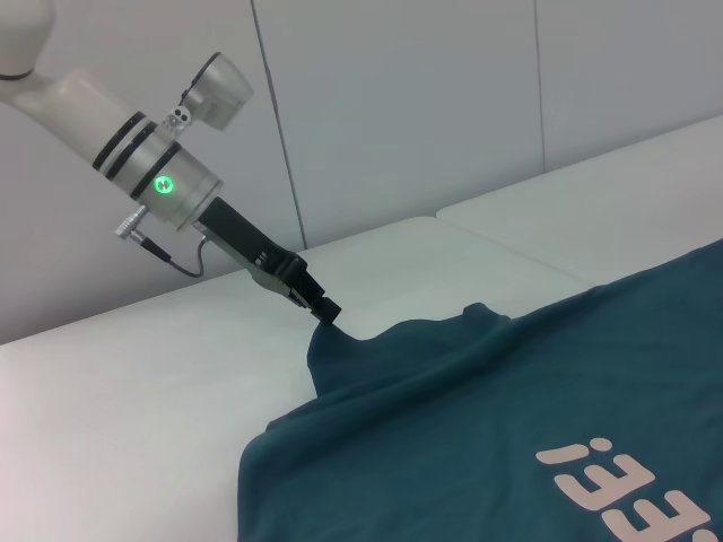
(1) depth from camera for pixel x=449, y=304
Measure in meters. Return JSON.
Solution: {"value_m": 0.679}
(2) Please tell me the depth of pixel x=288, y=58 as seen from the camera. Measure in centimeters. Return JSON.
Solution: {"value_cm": 81.5}
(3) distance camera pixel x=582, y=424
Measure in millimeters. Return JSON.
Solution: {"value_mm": 478}
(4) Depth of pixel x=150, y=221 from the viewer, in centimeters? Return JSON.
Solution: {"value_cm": 81.6}
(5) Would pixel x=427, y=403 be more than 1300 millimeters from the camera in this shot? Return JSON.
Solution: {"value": false}
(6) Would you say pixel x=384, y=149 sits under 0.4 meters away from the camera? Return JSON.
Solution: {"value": false}
